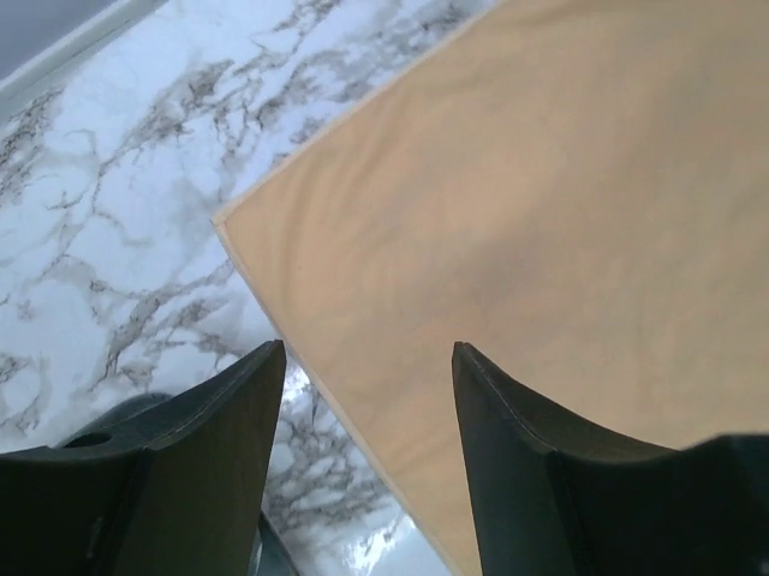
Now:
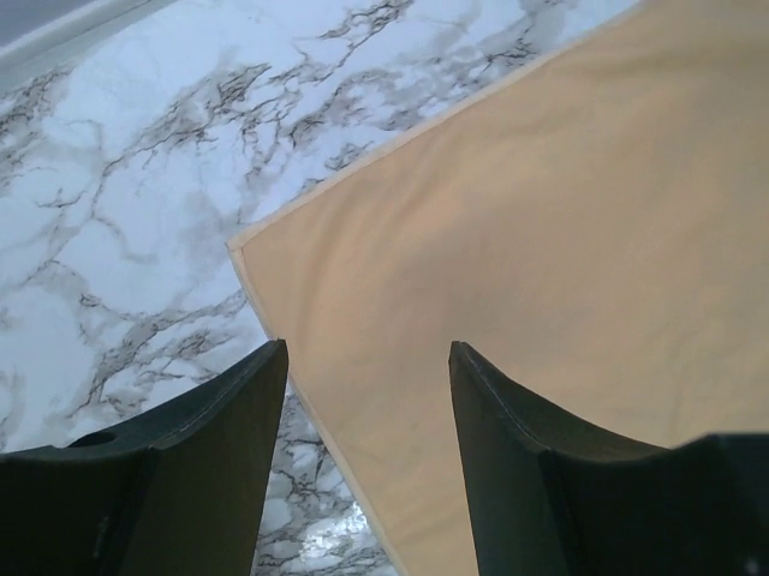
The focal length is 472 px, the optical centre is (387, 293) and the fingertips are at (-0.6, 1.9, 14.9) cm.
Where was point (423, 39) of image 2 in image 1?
[364, 17]
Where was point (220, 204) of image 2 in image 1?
[202, 187]
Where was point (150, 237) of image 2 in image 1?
[145, 223]
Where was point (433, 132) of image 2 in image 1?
[382, 97]
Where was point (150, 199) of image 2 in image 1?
[142, 191]
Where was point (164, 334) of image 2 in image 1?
[165, 307]
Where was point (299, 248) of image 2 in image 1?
[274, 216]
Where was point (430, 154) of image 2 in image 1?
[382, 117]
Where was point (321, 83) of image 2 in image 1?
[279, 69]
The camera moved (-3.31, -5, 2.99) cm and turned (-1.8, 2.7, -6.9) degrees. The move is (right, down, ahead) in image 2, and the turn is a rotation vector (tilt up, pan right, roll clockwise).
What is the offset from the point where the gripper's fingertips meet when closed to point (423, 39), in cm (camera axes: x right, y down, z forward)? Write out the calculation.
Match in image 1: (364, 17)
Lens distortion: small
Without the rotation = (364, 17) rotated by (1.8, -2.7, 6.9) degrees = (376, -6)
Parallax in x = 376 - 423 = -47 px
Pixels from centre = 376 - 387 = -11 px
Depth = (focal length * move right - pixels from centre * move ahead) / parallax = (472 * (-3.31) - (-11) * 2.99) / (-47) = (-1562.32 - (-32.89)) / (-47) = -1529.43 / (-47) = 32.5 cm
Right of the camera ~ 2.5 cm
Down from the camera ~ -17.7 cm
Offset = (right, down, depth) - fingertips = (2.5, -17.7, 32.5) - (-0.6, 1.9, 14.9) = (3.1, -19.6, 17.6) cm
Is that point where the fingertips would close? no
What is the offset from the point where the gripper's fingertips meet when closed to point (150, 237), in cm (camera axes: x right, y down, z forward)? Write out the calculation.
Match in image 1: (145, 223)
Lens distortion: small
Without the rotation = (145, 223) rotated by (1.8, -2.7, 6.9) degrees = (126, 175)
Parallax in y = 175 - 237 = -62 px
Pixels from centre = 175 - 293 = -118 px
Depth = (focal length * move down - pixels from centre * move ahead) / parallax = (472 * (-5) - (-118) * 2.99) / (-62) = (-2360 - (-352.82)) / (-62) = -2007.18 / (-62) = 32.4 cm
Right of the camera = (x - centre x) * depth / focal length = (150 - 387) * 32.4 / 472 = -16.3 cm
Down from the camera = (y - centre y) * depth / focal length = (237 - 293) * 32.4 / 472 = -3.8 cm
Offset = (right, down, depth) - fingertips = (-16.3, -3.8, 32.4) - (-0.6, 1.9, 14.9) = (-15.7, -5.7, 17.5) cm
Is that point where the fingertips would close? no
